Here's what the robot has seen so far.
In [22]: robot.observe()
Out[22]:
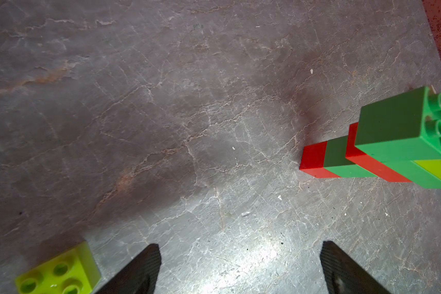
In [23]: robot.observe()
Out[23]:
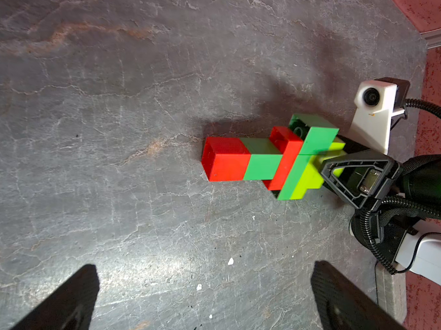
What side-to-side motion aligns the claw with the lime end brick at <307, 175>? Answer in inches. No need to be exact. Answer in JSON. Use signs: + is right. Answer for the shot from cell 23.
{"right_in": 5}
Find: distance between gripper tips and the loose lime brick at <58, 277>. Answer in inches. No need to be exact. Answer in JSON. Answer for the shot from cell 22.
{"answer_in": 5}
